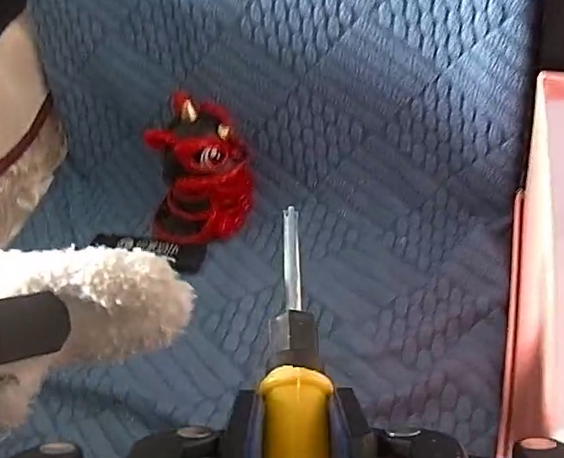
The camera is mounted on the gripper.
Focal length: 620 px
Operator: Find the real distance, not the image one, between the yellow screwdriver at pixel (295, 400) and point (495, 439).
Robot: 0.206 m
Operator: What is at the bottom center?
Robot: A screwdriver with a yellow handle
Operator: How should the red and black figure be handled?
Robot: Grip it gently around its body so its small horns and strands aren't bent or pulled.
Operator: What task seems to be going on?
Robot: Holding or moving a screwdriver
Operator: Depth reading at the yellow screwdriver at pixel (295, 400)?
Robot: 0.122 m
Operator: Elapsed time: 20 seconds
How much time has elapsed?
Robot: 20 seconds have elapsed.
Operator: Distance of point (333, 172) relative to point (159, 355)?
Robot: 0.171 m
